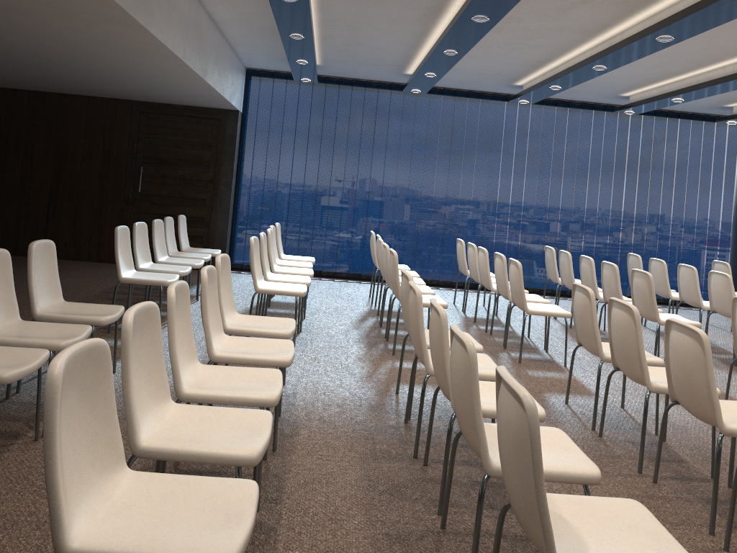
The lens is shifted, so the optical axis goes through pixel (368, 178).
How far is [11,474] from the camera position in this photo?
2.81 meters

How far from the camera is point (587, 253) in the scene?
33.1 feet

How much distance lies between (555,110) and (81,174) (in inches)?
290

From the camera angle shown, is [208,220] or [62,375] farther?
[208,220]

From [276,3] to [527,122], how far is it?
581 cm

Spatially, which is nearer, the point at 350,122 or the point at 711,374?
the point at 711,374

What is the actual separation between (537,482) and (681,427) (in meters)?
3.24

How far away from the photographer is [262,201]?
384 inches

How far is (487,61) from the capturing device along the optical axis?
788 centimetres

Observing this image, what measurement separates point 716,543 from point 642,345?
100 cm

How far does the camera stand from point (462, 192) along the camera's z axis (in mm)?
9966

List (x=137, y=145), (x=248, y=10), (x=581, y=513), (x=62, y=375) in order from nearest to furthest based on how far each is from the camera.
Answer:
(x=62, y=375) → (x=581, y=513) → (x=248, y=10) → (x=137, y=145)

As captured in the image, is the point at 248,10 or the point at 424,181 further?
the point at 424,181

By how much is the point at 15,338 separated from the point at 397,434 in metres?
2.15

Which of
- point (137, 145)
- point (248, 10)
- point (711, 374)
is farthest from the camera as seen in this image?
point (137, 145)

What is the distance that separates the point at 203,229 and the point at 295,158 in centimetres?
176

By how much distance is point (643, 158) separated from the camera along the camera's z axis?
33.4ft

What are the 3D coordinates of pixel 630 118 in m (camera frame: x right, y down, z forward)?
(4.23, -0.98, 10.16)

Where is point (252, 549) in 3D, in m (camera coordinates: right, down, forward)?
(-0.44, 1.41, 2.40)

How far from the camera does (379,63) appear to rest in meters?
8.54

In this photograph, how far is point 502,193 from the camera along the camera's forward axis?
10015mm

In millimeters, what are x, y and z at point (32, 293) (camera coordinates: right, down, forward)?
(-2063, 701, 3867)

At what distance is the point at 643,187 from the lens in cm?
1017
